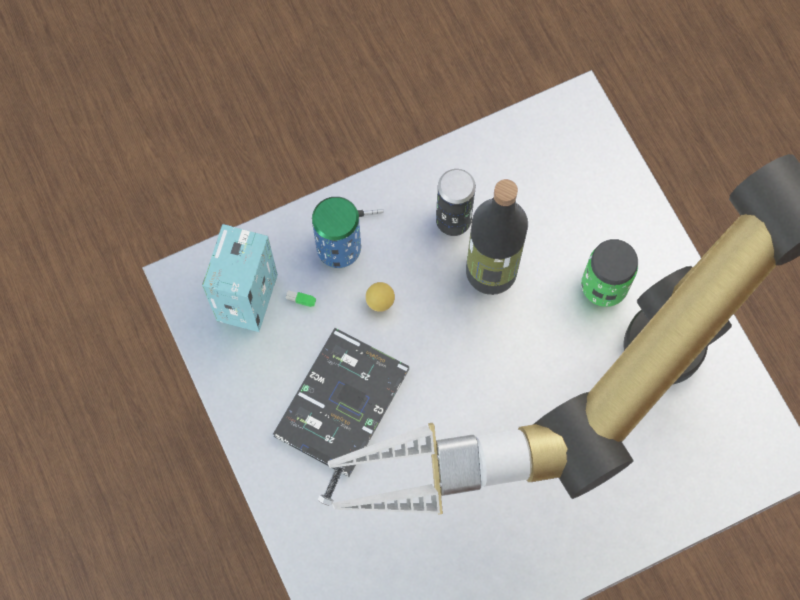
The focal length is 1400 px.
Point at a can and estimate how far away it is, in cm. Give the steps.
Location: (337, 231)
Edge pixels: (314, 234), (359, 229)
Size in the image = sqrt((359 - 314)**2 + (234 - 229)**2) = 45 px
Real size ~ 6.2 cm
Depth = focal length * real size / size in the image = 1400 * 6.2 / 45 = 192.9 cm
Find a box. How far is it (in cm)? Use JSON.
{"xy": [240, 278], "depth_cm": 187.7}
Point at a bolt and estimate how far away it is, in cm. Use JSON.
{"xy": [331, 487], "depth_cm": 161.3}
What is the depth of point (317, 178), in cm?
294.4
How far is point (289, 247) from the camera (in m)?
2.06
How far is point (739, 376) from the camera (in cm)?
199.8
